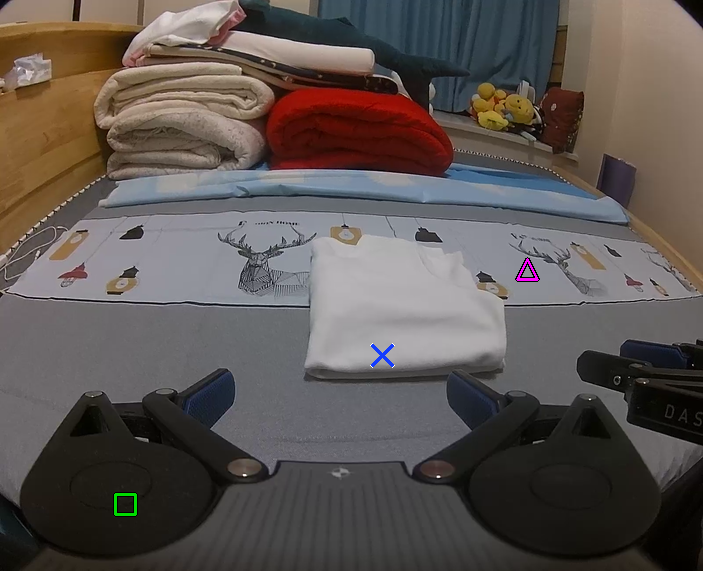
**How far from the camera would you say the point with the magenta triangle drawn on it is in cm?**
56.0 centimeters.

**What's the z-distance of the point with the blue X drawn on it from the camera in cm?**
33.6 centimeters.

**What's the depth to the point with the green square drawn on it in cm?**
4.1 centimeters.

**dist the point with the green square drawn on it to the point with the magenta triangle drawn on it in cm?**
66.0 centimeters.

